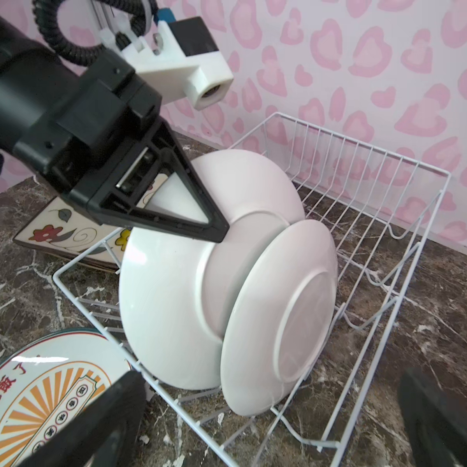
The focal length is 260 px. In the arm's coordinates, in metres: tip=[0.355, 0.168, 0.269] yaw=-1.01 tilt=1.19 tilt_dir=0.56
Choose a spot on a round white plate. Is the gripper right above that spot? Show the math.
Round white plate: pixel (284, 308)
Spot straight below the gripper: (271, 452)
Offset right in the picture ≈ 0.011 m
Offset up in the picture ≈ 0.076 m
Picture right, in the arm's axes = (cos(yaw), sin(yaw)) = (cos(-1.01), sin(-1.01)) = (0.532, -0.847)
Picture up, in the arm's axes = (-sin(yaw), cos(yaw)) = (0.847, 0.532)
Move = offset right × picture right + offset up × picture up = 0.011 × (0.532, -0.847) + 0.076 × (0.847, 0.532) = (0.070, 0.031) m
New position = tip + move = (0.355, 0.168) + (0.070, 0.031) = (0.425, 0.199) m
Length of the move = √(0.070² + 0.031²) = 0.077 m
Lined up (within 0.02 m)? 0.077 ≥ 0.02, so no
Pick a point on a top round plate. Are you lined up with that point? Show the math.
Top round plate: pixel (40, 388)
Spot straight below the gripper: (271, 452)
Offset right in the picture ≈ -0.280 m
Offset up in the picture ≈ 0.054 m
Picture right, in the arm's axes = (cos(yaw), sin(yaw)) = (cos(-1.01), sin(-1.01)) = (0.532, -0.847)
Picture up, in the arm's axes = (-sin(yaw), cos(yaw)) = (0.847, 0.532)
Move = offset right × picture right + offset up × picture up = -0.280 × (0.532, -0.847) + 0.054 × (0.847, 0.532) = (-0.103, 0.266) m
New position = tip + move = (0.355, 0.168) + (-0.103, 0.266) = (0.252, 0.434) m
Length of the move = √((-0.103)² + 0.266²) = 0.285 m
Lined up (within 0.02 m)? 0.285 ≥ 0.02, so no
